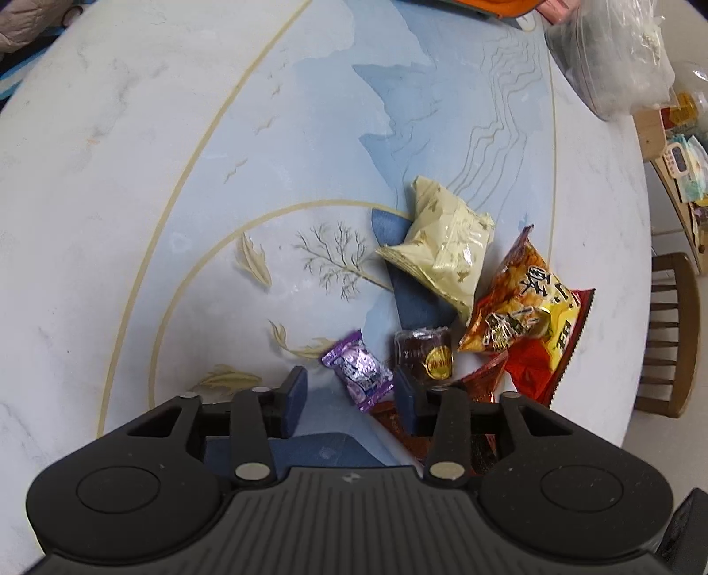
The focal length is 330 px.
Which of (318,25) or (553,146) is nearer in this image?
(318,25)

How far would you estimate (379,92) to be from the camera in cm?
21.5

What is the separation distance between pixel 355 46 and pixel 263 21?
7.7 centimetres

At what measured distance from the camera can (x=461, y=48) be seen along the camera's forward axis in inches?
9.99

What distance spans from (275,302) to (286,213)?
2.05 inches

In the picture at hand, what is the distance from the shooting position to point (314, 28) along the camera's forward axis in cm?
19.9

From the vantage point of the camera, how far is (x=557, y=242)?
0.277m

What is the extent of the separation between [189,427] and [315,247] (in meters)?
0.135

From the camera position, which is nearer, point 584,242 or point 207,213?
point 207,213

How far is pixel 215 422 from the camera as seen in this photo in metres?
0.091

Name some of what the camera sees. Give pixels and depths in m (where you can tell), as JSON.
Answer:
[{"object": "dark round sweet", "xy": [424, 356], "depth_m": 0.185}, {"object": "purple candy wrapper", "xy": [358, 369], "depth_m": 0.187}, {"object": "red-yellow chip bag", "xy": [526, 319], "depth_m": 0.180}, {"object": "shelf", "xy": [651, 136]}, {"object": "pale yellow packet", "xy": [442, 247], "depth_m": 0.174}, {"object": "painted table", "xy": [132, 176], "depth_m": 0.155}]

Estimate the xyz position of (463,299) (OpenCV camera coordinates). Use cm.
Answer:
(6.4, 0.2, 18.1)

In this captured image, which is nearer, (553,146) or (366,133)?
(366,133)

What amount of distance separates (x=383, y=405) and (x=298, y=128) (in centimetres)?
17.9

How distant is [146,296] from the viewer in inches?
6.20

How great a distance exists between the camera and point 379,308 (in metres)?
0.205

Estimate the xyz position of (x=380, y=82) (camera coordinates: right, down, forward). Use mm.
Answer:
(23, -163, 216)

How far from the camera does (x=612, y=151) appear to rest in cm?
36.0
